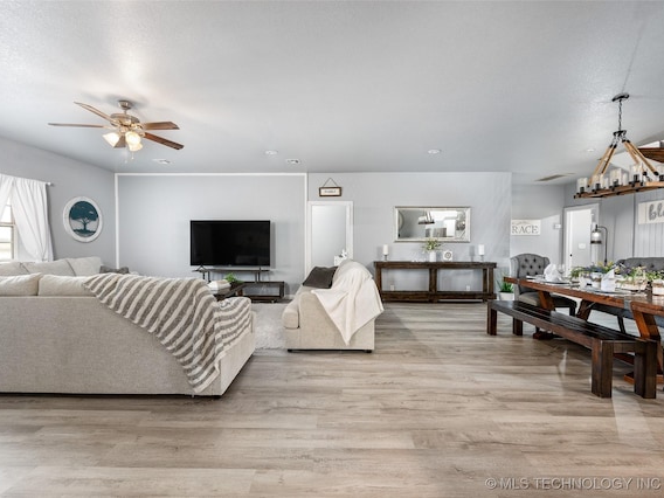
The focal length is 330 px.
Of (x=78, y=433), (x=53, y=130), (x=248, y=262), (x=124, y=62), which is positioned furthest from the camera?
(x=248, y=262)

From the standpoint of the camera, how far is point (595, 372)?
8.40 ft

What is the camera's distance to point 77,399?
238 cm

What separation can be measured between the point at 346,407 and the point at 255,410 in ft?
2.03

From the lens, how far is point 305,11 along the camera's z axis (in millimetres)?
1980

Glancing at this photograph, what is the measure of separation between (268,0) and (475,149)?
3982 millimetres

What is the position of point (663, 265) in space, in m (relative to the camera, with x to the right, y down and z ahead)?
(4.30, 0.22, 4.42)

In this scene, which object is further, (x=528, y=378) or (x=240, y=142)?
(x=240, y=142)

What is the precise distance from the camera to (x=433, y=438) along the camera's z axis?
6.36 ft

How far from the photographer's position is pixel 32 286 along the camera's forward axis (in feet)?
7.79

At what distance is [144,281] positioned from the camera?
2350 mm

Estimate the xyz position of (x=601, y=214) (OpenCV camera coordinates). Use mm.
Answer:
(5893, -754, 7422)

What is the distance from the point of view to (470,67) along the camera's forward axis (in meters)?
2.64

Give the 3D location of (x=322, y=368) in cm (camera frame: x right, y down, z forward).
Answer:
(-9, 108, 301)

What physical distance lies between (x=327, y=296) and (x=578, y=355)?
2.61 meters

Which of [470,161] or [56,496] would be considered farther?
[470,161]

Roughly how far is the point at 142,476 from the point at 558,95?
4.23 meters

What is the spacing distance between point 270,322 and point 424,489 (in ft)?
11.0

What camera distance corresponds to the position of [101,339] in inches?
92.0

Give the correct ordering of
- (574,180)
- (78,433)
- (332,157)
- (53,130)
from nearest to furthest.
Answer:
(78,433) → (53,130) → (332,157) → (574,180)

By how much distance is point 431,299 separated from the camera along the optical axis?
20.8ft

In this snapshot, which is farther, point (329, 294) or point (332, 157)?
point (332, 157)

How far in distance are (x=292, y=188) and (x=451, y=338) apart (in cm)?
418
